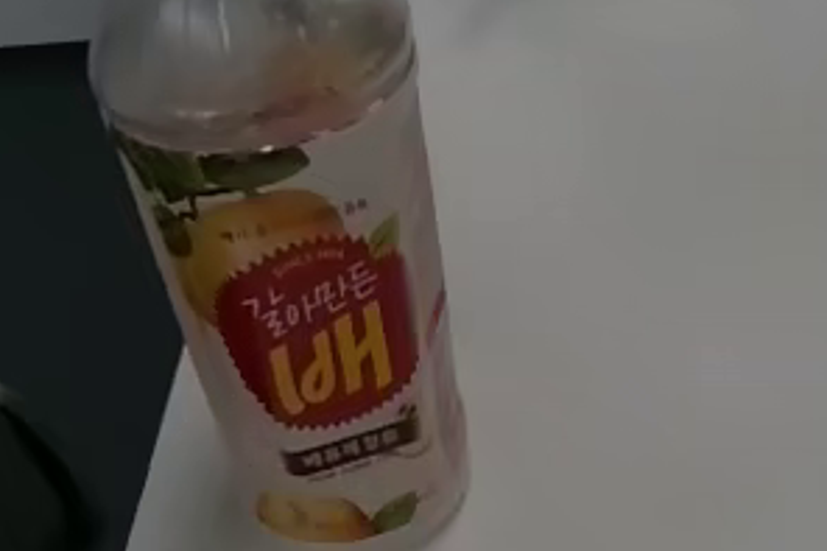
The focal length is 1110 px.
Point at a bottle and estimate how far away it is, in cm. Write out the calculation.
Location: (261, 93)
Edge pixels: (121, 154), (417, 115)
Size in the image = sqrt((417 - 121)^2 + (154 - 115)^2) = 299 px
Actual size ≈ 6.0 cm
Distance = focal length * actual size / size in the image = 1110 * 6.0 / 299 = 22.3 cm
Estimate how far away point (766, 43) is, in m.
0.488
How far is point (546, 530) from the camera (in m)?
0.305
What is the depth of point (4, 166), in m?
1.877
